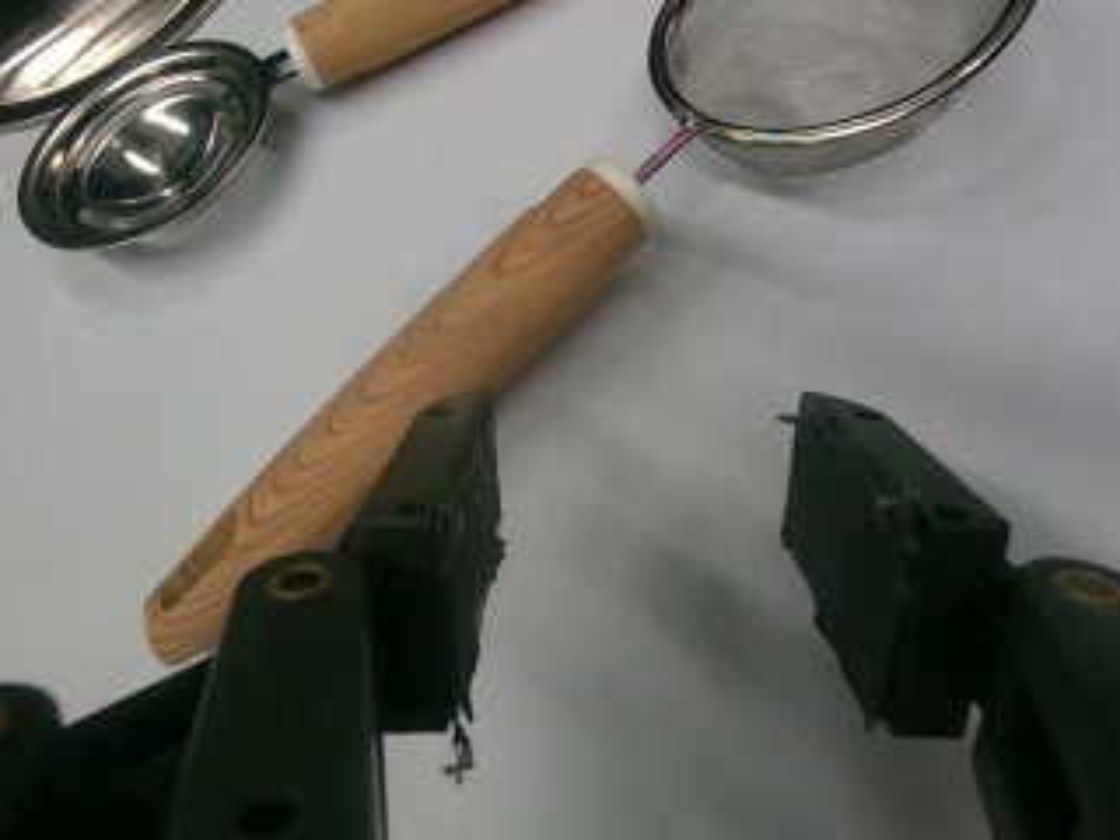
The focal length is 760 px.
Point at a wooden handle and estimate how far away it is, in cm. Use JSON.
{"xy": [516, 295], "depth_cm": 13.6}
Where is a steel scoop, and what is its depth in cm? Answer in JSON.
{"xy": [152, 145], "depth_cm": 20.4}
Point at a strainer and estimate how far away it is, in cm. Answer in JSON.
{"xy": [803, 82], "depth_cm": 17.1}
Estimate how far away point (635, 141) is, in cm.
17.6
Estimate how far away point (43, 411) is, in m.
0.187
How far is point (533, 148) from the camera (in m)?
0.182
